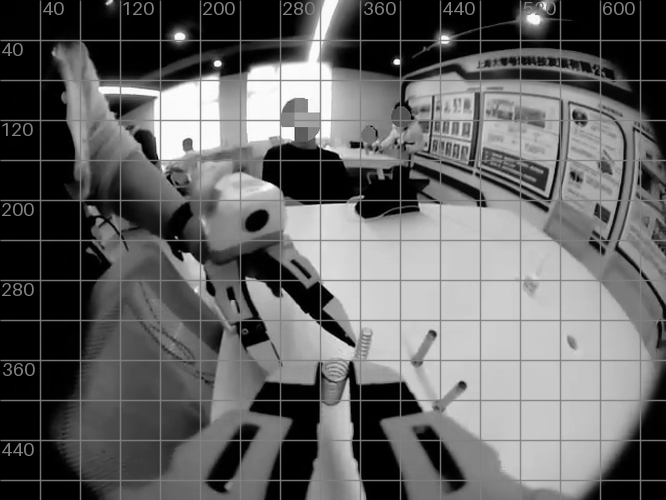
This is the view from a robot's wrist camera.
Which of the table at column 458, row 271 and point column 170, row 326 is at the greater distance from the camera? The farther one is point column 170, row 326.
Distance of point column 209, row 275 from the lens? Somewhere near 16.9 cm.
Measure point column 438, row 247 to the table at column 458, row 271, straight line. approx 9.9 cm
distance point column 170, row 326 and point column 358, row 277 Just about 149.7 cm.
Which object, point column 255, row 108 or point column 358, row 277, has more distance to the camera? I think point column 255, row 108.
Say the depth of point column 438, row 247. Point column 438, row 247 sits about 49.2 cm away.
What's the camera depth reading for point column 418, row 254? It's 45.9 cm away.
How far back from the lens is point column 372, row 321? The camera is 30.1 cm from point column 372, row 321.
